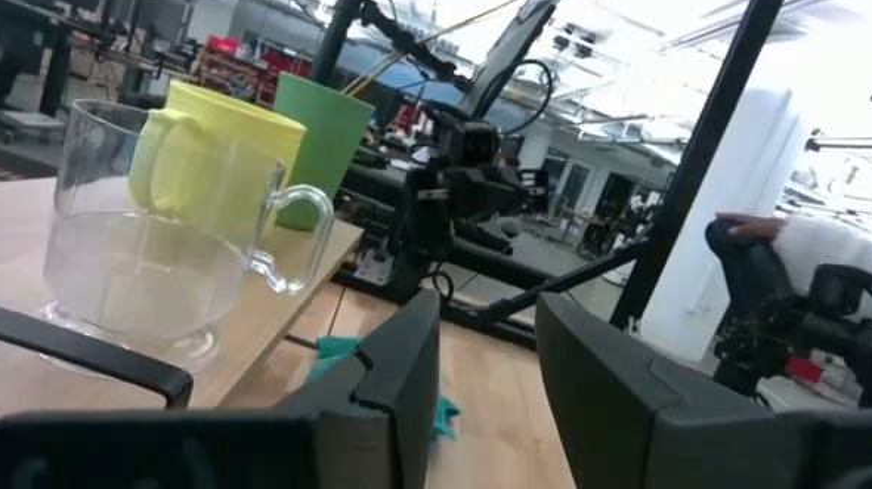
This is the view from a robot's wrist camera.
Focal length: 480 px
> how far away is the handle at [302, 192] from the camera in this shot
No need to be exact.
about 192 millimeters
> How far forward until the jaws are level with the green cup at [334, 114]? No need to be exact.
about 333 millimeters
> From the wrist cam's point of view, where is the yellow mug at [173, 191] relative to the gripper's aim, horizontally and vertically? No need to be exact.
left: 103 millimeters / up: 12 millimeters
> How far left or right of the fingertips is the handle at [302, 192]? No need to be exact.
left: 68 millimeters
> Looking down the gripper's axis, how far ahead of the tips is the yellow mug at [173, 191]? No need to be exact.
about 59 millimeters
